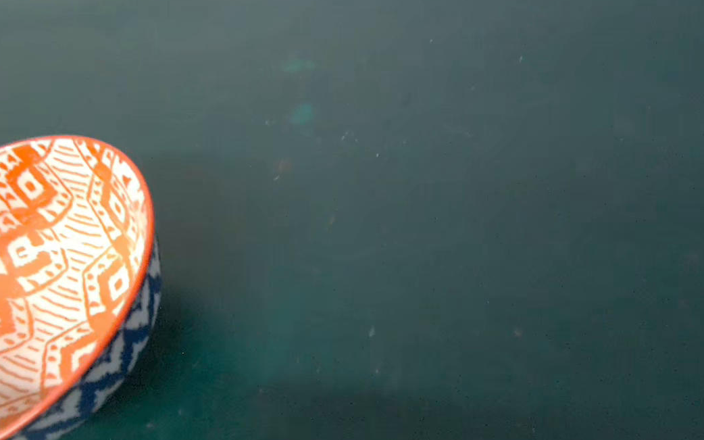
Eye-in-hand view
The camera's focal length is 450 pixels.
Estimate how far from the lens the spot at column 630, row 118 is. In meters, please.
approximately 0.24 m
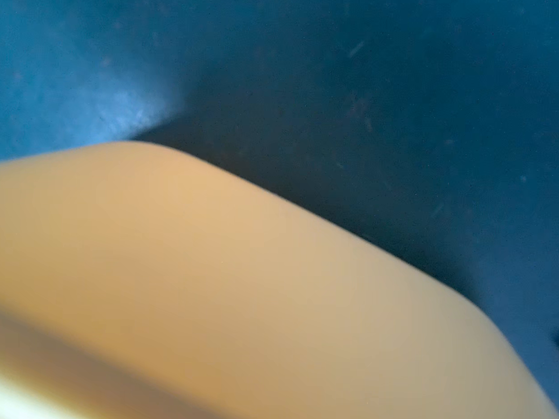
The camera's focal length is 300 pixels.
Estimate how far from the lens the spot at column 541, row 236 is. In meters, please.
approximately 0.07 m
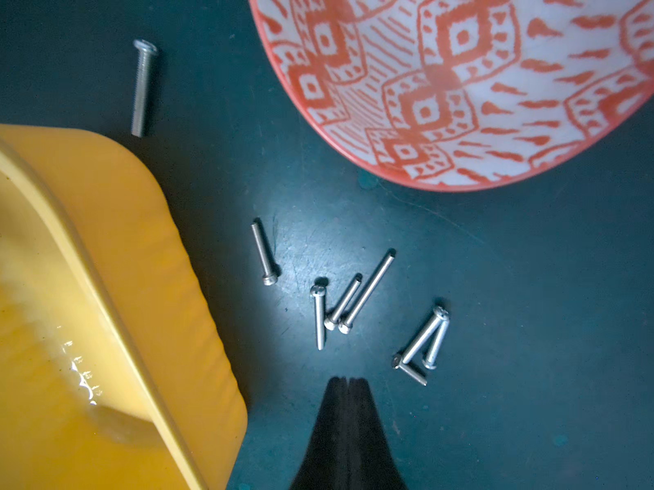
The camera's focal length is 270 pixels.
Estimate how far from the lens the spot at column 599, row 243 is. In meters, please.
approximately 0.13 m
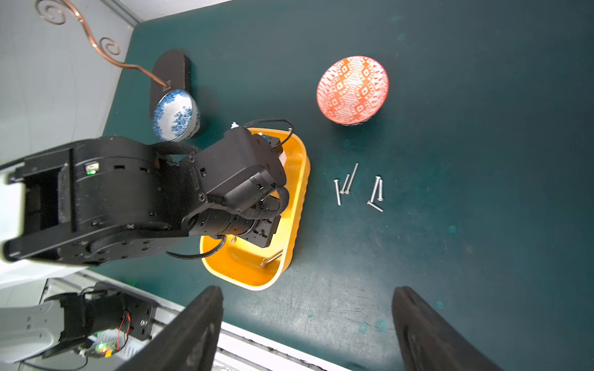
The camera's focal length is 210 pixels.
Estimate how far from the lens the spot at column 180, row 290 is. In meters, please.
approximately 0.43 m
